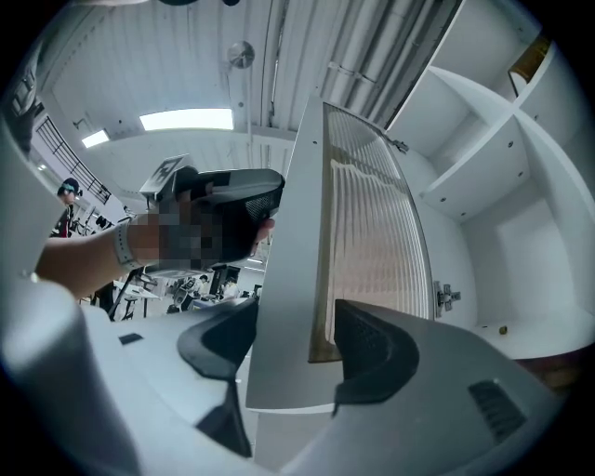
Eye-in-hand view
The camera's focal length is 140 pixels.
Taking pixel <239, 322> as the reference, pixel <290, 145> is farther away by one hundred twenty-four centimetres.
Pixel <219, 148> is farther from the camera than pixel <182, 170> by one hundred thirty-eight centimetres.
Of pixel <301, 112> and pixel <208, 165>, the camera is farther from pixel <208, 165>.
Straight-line distance, pixel <301, 112> to pixel <182, 170>: one hundred fifty-four centimetres.
A straight line from pixel <270, 138> to pixel <239, 322> would be one hundred fifty-seven centimetres long.
Pixel <219, 148> and pixel <208, 165> sit about forty-three centimetres from each other.
Along the camera's viewing axis, pixel <270, 138> is one hundred twenty-five centimetres out.
